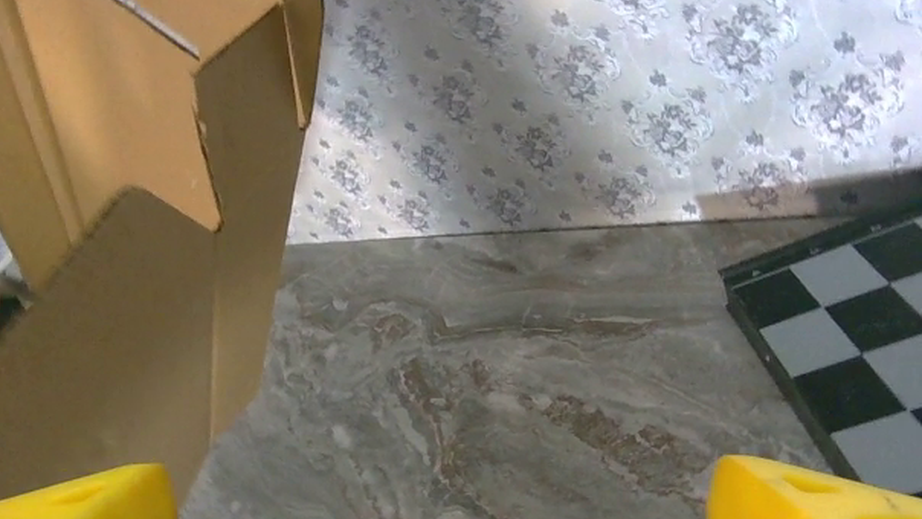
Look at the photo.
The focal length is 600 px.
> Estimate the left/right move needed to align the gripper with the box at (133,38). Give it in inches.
left by 5 in
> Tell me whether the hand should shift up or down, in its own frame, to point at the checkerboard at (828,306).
down
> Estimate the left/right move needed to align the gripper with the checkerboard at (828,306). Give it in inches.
right by 10 in
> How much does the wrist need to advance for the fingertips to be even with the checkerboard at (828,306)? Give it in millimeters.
approx. 255 mm
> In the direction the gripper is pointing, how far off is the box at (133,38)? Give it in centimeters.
approx. 18 cm
